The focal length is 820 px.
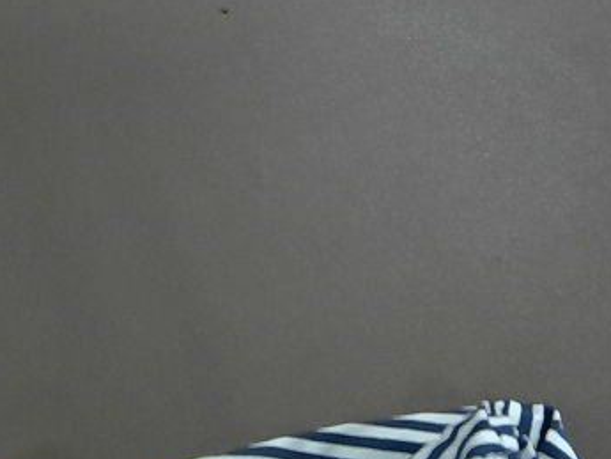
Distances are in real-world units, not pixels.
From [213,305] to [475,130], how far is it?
0.311ft

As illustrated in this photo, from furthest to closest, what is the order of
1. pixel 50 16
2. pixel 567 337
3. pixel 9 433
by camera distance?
pixel 50 16 > pixel 9 433 > pixel 567 337

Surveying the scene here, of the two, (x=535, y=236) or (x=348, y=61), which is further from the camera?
(x=348, y=61)

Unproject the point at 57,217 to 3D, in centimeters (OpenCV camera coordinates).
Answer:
(-7.8, -0.4, 26.6)

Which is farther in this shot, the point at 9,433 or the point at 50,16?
the point at 50,16

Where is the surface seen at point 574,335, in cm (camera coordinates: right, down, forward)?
(7.3, 2.9, 21.9)

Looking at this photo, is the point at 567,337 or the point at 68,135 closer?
the point at 567,337

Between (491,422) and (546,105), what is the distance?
10.0 centimetres

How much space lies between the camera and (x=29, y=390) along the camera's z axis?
0.810 ft

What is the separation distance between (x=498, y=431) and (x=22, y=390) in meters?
0.14

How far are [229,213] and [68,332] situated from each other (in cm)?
5.9

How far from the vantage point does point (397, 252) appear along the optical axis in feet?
0.78

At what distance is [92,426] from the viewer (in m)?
0.24

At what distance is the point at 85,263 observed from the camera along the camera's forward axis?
0.847 feet

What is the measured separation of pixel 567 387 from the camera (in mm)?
215

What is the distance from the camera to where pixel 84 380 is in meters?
0.24

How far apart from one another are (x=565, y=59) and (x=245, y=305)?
124 millimetres

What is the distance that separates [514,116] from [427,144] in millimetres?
28

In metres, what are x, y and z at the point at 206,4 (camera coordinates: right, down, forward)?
(-0.035, -0.079, 0.286)

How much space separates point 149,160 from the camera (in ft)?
0.88

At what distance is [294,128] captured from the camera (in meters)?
0.26

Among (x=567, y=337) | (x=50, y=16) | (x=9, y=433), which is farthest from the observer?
(x=50, y=16)

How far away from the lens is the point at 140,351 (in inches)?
9.59
